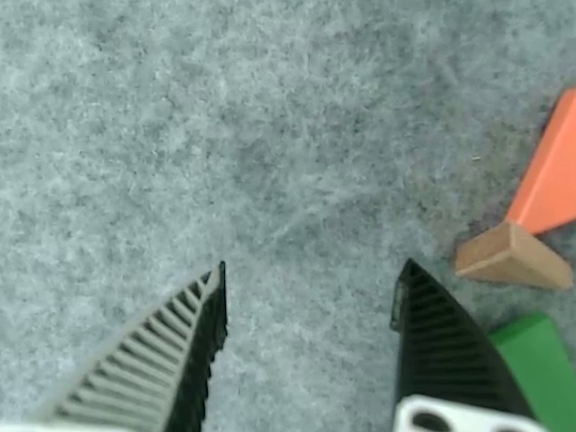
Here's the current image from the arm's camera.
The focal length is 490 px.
Looking at this photo, what's the depth of point [292, 391] in inches? Round it. Just the number.
6
Length of the straight line joining point [271, 347] and point [80, 299] in inches? Round it. Just the number.
2
distance camera point [485, 279]
Give it in inches. Round it. Just the number.
5
